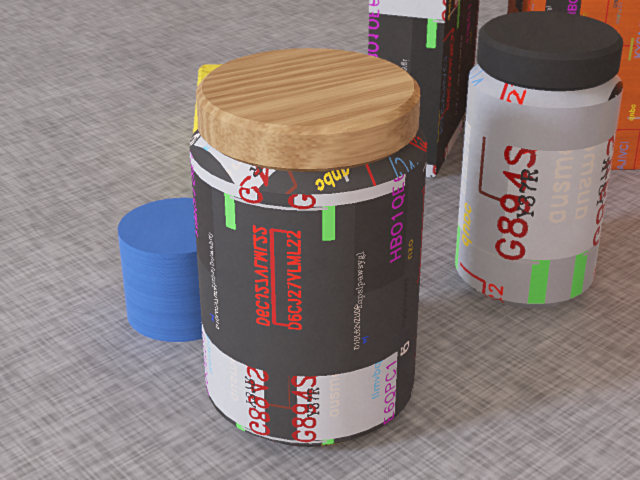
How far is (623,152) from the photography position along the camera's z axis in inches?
21.74

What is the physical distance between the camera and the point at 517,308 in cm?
44.1

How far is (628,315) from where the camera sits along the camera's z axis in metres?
0.436

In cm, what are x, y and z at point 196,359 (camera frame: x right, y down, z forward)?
(-4.9, 4.7, 40.9)

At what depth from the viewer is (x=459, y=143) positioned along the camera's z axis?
58.8 centimetres

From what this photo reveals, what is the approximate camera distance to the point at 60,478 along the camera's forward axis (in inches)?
13.80

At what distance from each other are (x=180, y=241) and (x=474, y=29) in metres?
0.262

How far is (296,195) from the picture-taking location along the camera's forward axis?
30.8 cm

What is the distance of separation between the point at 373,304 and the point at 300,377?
0.035m

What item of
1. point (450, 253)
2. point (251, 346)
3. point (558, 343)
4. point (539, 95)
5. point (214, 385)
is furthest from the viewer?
point (450, 253)

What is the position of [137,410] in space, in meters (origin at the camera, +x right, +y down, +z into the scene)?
(-0.067, 0.063, 0.382)

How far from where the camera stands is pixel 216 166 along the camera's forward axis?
0.320 m

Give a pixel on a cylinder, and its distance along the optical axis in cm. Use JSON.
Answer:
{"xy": [161, 270], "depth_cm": 40.3}

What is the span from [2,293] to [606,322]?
25.9cm

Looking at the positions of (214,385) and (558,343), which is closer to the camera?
(214,385)

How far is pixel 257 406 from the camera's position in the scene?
35.3 cm

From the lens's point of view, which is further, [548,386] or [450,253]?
[450,253]

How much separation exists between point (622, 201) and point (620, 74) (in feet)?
0.215
